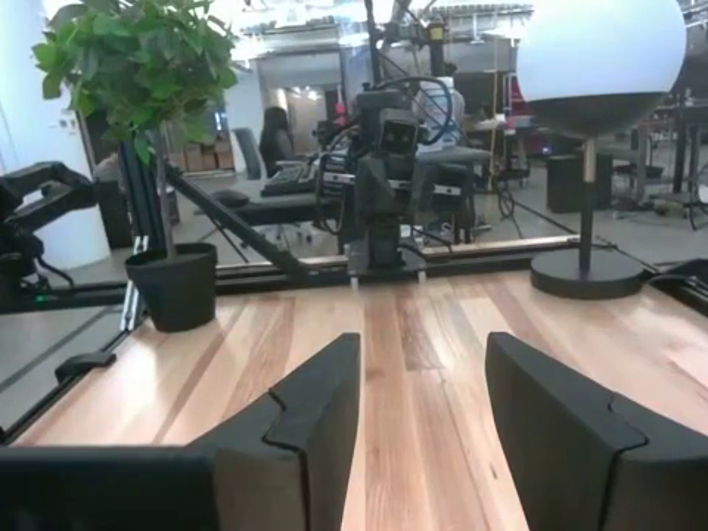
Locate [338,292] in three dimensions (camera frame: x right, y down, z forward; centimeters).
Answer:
(-2.3, 4.2, 74.5)

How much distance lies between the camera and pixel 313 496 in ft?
0.210

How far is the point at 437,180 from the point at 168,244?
1.221ft

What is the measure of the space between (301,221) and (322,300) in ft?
1.956

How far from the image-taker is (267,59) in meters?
4.018

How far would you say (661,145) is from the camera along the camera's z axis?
4398mm

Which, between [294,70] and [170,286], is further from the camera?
[294,70]

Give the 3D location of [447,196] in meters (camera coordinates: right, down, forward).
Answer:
(0.119, -0.086, 0.601)

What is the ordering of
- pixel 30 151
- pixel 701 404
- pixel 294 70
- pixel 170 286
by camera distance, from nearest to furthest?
pixel 701 404 < pixel 170 286 < pixel 30 151 < pixel 294 70

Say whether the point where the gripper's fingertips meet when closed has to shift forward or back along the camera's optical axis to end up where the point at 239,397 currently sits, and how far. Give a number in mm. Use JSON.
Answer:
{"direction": "forward", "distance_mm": 370}

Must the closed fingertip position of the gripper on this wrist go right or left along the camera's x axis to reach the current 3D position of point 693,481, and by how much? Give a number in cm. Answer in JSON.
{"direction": "right", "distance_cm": 1.7}

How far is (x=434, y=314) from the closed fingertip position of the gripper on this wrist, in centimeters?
52.8

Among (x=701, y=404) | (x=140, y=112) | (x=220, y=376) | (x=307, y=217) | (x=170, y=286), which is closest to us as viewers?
(x=701, y=404)

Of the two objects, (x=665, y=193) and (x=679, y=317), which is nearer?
(x=679, y=317)

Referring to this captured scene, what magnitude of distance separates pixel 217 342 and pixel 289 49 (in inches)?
153.68

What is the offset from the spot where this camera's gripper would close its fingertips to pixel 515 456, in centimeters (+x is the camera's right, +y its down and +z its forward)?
(1.4, 1.6, -2.1)

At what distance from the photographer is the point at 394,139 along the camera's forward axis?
0.585 m

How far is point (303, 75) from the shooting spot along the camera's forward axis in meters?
4.057

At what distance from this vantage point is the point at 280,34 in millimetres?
3994

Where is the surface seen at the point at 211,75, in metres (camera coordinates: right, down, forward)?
(-0.170, -0.228, 0.586)

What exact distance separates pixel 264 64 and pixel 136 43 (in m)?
3.809

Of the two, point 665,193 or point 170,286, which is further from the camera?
point 665,193

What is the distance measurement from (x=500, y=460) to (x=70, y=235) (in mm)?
3941

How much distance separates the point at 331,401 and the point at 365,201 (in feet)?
1.683

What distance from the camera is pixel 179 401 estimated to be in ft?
1.577

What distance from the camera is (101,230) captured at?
369.1 cm

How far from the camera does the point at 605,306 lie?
0.596m
